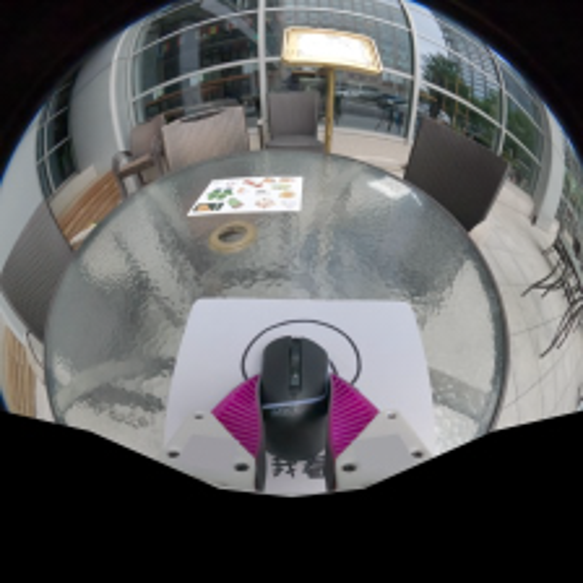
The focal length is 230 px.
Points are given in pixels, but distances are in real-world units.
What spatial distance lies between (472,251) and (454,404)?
30.1 cm

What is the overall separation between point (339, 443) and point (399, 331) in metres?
0.188

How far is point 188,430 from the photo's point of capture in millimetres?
80

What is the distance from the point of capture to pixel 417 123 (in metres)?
1.913

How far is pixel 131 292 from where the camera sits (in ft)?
0.911

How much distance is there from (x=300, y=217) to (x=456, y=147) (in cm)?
97.1

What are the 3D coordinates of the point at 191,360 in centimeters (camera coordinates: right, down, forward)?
(-10.7, 7.4, 21.7)

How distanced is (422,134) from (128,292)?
4.214 feet

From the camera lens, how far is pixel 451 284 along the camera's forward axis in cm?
27.7

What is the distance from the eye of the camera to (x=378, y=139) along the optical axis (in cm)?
225.8

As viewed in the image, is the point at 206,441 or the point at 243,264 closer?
the point at 206,441

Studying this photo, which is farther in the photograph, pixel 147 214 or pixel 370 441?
pixel 147 214

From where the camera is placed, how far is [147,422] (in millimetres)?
170

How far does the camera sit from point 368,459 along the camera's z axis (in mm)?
65

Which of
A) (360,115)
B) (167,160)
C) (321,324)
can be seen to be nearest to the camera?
(321,324)

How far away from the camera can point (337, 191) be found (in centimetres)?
43.5

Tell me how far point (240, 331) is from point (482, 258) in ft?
1.437

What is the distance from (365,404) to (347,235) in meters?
0.281

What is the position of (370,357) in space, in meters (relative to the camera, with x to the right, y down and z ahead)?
(0.081, 0.069, 0.218)

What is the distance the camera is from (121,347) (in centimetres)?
22.3

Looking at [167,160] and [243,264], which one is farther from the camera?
[167,160]

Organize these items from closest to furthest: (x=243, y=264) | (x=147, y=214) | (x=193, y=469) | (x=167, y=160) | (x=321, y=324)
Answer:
(x=193, y=469) → (x=321, y=324) → (x=243, y=264) → (x=147, y=214) → (x=167, y=160)

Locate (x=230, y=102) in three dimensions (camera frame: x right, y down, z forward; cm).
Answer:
(-74.7, -227.3, 194.6)
